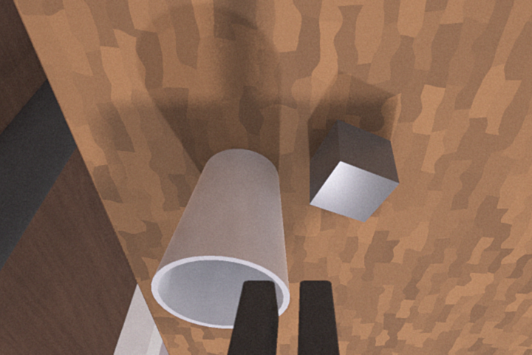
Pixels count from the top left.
### Which is closer to the end-of-arm tool, the cup at (225, 231) or the cube at (352, 171)?
The cup

### which way to nudge the arm for point (509, 222), left or right
Right

### Tell me how far the end effector's fingertips are from point (264, 88). Answer in metres.
0.12 m

### Give the along-axis distance from the fingertip plane to point (509, 222). Answer in metres.
0.13 m

